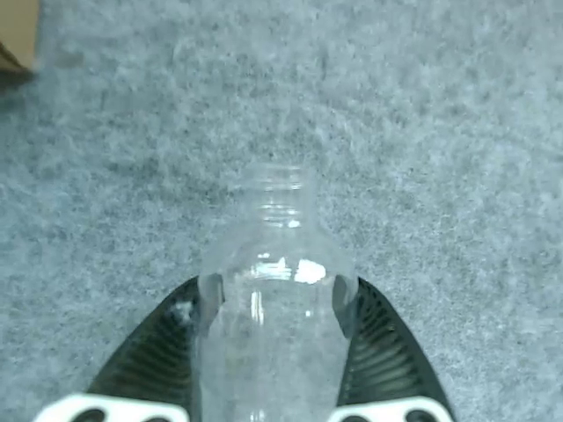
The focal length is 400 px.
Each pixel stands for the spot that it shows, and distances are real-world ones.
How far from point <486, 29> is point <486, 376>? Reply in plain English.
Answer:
About 15.3 centimetres.
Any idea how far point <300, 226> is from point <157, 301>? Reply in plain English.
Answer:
I'd say 5.9 centimetres.
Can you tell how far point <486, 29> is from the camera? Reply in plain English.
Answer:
Its depth is about 17.5 centimetres.
